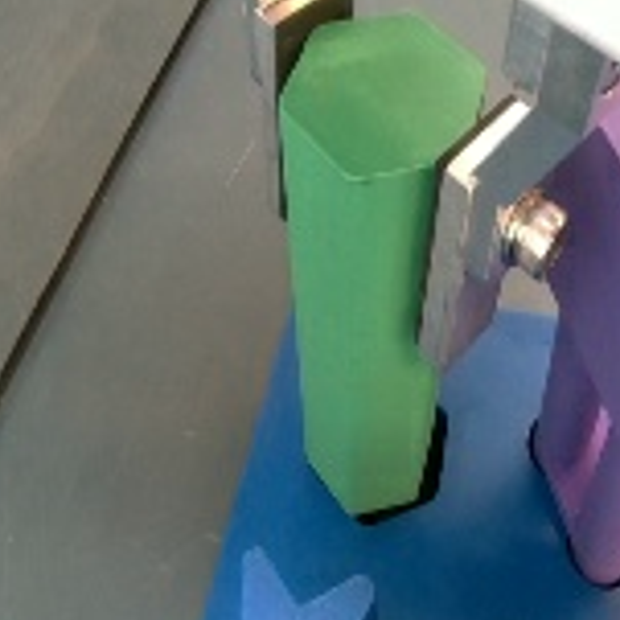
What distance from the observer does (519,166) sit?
11.2 cm

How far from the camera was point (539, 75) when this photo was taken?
0.105 metres

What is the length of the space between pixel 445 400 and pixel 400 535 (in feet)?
0.126

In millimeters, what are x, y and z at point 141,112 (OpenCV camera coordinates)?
(-98, -86, 387)

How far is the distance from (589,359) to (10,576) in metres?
0.230

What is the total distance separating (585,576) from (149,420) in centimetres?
18.4

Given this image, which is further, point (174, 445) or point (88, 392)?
point (88, 392)

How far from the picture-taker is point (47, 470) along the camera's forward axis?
27.8cm

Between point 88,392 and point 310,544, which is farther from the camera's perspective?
point 88,392

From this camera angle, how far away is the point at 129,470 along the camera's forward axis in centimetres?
27.1

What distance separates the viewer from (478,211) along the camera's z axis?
115 millimetres

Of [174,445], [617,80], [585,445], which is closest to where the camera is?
[617,80]

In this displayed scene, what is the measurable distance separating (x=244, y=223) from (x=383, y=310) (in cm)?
19.7

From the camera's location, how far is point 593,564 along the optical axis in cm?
16.4

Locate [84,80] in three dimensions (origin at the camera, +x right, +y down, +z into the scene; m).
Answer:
(-0.121, -0.092, 0.358)

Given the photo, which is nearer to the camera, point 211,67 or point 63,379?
point 63,379

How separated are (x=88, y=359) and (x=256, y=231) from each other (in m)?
0.093

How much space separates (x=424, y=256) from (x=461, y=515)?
7.6 centimetres

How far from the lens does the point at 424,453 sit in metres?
0.186

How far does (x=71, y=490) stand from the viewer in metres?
0.271

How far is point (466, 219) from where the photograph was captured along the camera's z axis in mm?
115

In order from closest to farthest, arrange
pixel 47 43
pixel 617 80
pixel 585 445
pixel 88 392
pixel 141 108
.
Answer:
pixel 617 80
pixel 585 445
pixel 88 392
pixel 47 43
pixel 141 108

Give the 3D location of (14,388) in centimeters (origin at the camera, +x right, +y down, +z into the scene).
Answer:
(-13.8, 2.8, 30.2)
